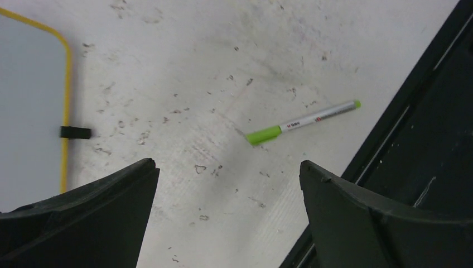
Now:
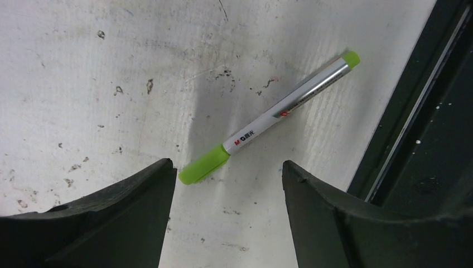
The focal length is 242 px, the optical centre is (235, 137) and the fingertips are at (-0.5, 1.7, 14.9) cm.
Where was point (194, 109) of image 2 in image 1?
[269, 102]
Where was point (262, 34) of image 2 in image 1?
[317, 78]
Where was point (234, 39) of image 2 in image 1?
[302, 76]
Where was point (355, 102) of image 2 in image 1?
[353, 128]
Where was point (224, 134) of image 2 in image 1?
[280, 121]
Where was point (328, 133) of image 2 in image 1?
[336, 140]
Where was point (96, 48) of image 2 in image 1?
[230, 53]
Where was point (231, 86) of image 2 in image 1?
[293, 98]
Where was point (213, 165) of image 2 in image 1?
[268, 136]
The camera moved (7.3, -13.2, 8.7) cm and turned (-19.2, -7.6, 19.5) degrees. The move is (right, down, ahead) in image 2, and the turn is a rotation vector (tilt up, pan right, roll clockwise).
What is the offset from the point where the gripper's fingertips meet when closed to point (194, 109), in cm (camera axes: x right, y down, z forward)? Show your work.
Same point in image 1: (269, 102)
Lens distortion: small
With the camera's turn undone = (269, 102) rotated by (19.2, 7.6, -19.5) degrees = (278, -7)
Disparity in y = -7 - 109 = -116 px
Pixels from centre = -7 - 137 = -144 px
Depth = (focal length * move down - pixels from centre * move ahead) / disparity = (242 * (-13.2) - (-144) * 8.7) / (-116) = (-3194.4 - (-1252.8)) / (-116) = -1941.6 / (-116) = 16.7 cm
Right of the camera = (x - centre x) * depth / focal length = (194 - 235) * 16.7 / 242 = -2.8 cm
Down from the camera = (y - centre y) * depth / focal length = (109 - 137) * 16.7 / 242 = -1.9 cm
From the fingertips = (right, down, depth) - fingertips = (-2.8, -1.9, 16.7) - (-0.5, 1.7, 14.9) = (-2.3, -3.6, 1.8) cm
Between the fingers? no
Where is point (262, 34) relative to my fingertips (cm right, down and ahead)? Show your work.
Same point in image 1: (317, 78)
Lens distortion: small
With the camera's turn undone = (317, 78) rotated by (19.2, 7.6, -19.5) degrees = (327, -63)
Disparity in y = -63 - 34 = -97 px
Pixels from centre = -63 - 137 = -200 px
Depth = (focal length * move down - pixels from centre * move ahead) / disparity = (242 * (-13.2) - (-200) * 8.7) / (-97) = (-3194.4 - (-1740)) / (-97) = -1454.4 / (-97) = 15.0 cm
Right of the camera = (x - centre x) * depth / focal length = (262 - 235) * 15.0 / 242 = 1.7 cm
Down from the camera = (y - centre y) * depth / focal length = (34 - 137) * 15.0 / 242 = -6.4 cm
From the fingertips = (right, down, depth) - fingertips = (1.7, -6.4, 15.0) - (-0.5, 1.7, 14.9) = (2.2, -8.1, 0.1) cm
Between the fingers? no
